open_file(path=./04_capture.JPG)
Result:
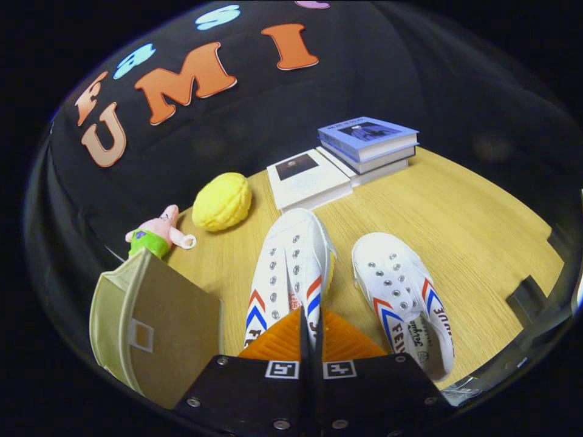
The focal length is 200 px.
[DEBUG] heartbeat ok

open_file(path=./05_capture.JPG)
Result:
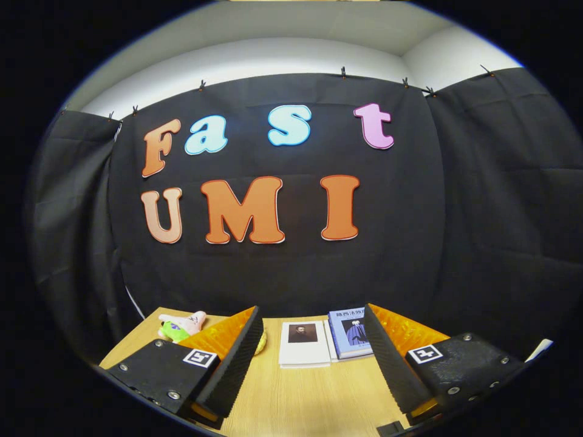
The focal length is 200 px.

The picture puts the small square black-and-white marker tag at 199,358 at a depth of 64 millimeters.
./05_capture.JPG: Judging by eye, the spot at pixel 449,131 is 650 millimeters from the camera.
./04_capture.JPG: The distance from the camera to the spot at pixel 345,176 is 406 millimeters.
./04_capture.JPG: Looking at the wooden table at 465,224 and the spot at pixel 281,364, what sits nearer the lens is the spot at pixel 281,364.
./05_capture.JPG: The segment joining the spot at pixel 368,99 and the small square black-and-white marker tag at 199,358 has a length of 1119 millimeters.
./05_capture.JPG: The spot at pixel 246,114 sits 791 millimeters from the camera.
